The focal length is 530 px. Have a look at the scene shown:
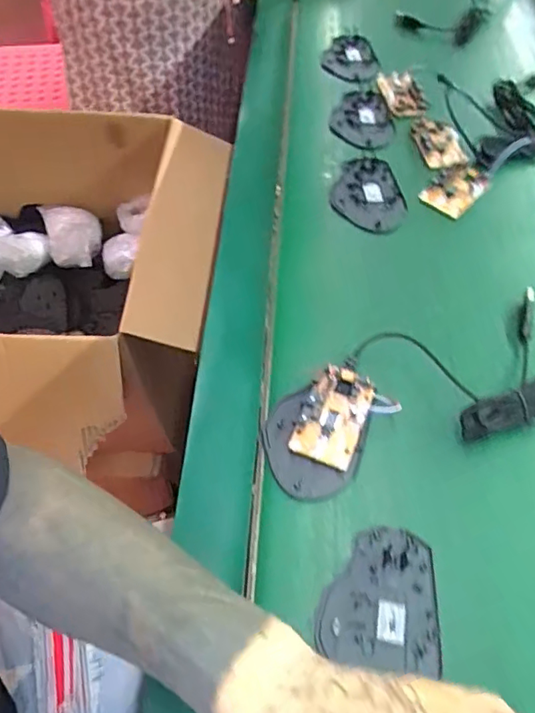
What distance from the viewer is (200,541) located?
0.35 meters

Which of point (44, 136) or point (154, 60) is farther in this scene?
point (154, 60)

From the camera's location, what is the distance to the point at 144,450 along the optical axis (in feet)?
3.13

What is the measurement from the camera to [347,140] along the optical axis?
0.61 metres

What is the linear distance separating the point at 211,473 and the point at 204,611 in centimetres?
12.3

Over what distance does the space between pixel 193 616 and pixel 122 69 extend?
912 millimetres

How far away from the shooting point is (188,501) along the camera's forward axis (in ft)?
1.19

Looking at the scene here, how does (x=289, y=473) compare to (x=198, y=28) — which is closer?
(x=289, y=473)

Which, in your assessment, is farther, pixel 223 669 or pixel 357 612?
pixel 357 612

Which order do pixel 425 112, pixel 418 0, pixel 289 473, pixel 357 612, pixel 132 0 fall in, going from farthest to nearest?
1. pixel 418 0
2. pixel 132 0
3. pixel 425 112
4. pixel 289 473
5. pixel 357 612

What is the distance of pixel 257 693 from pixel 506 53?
0.91 m

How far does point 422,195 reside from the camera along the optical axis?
550mm

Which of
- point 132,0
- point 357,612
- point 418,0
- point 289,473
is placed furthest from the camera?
point 418,0

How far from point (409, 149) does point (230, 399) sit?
1.248 ft

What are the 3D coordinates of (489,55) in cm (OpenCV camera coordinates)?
(32.7, -44.4, 77.5)

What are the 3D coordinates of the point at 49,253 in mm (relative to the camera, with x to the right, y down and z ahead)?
(-355, -167, 856)

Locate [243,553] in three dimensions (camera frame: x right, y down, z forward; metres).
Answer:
(-0.016, 0.132, 0.353)

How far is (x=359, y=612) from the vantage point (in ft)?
1.07

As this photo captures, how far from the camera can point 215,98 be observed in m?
1.03

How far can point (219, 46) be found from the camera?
0.94 meters

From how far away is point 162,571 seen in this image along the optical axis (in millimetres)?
277

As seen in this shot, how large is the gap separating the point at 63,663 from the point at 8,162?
2.504ft

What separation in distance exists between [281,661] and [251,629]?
0.02 meters
